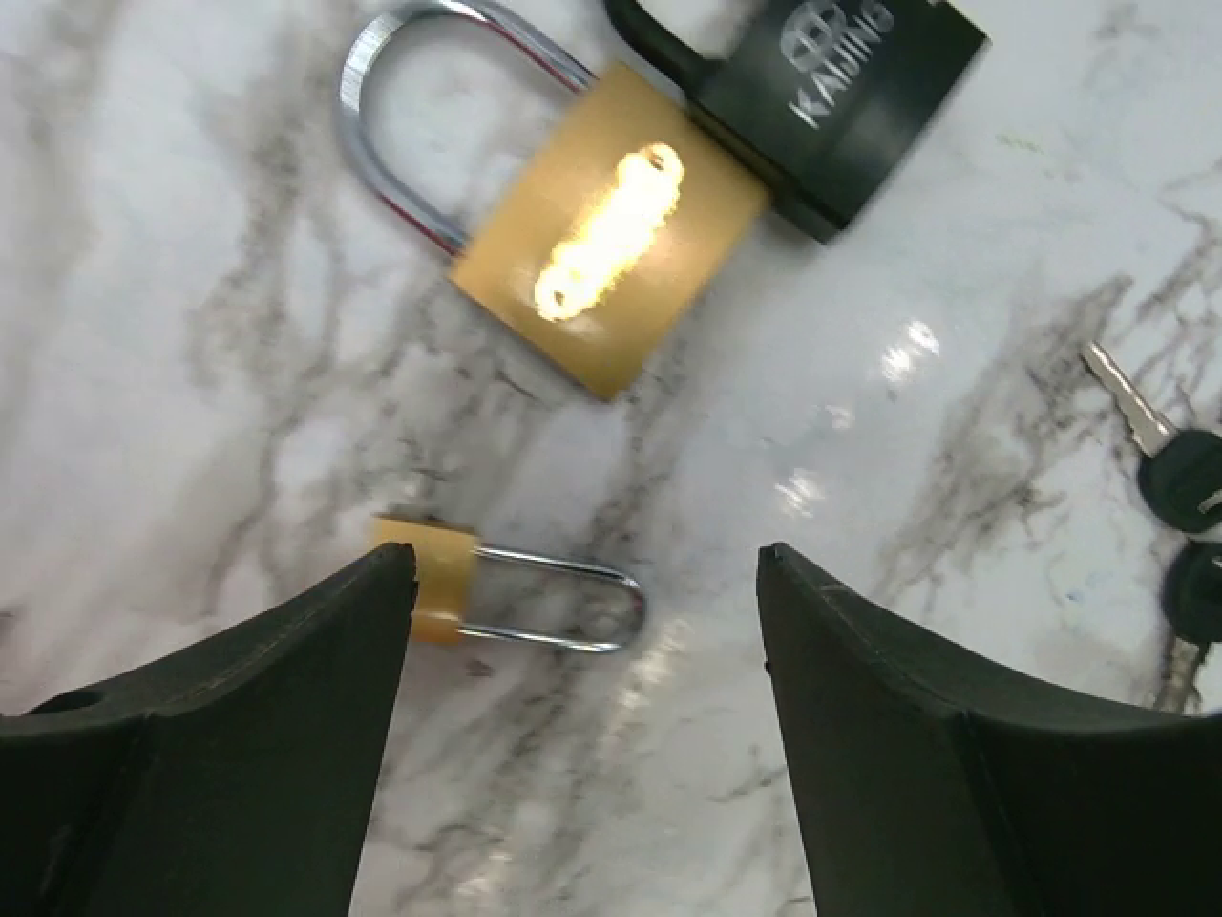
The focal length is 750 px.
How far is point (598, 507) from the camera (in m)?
0.200
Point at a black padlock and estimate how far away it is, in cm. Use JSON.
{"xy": [829, 86], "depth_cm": 16.8}
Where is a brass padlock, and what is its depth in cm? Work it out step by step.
Location: (625, 214)
Edge pixels: (457, 257), (595, 81)
Size in pixels = sqrt((595 - 457)**2 + (257 - 81)**2) = 224 px
Actual size ~ 5.2 cm
Distance = focal length * actual size / size in pixels = 750 * 5.2 / 224 = 17.4 cm
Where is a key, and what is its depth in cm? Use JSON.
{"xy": [1180, 459], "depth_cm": 20.6}
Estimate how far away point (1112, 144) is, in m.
0.201
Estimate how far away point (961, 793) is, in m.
0.063
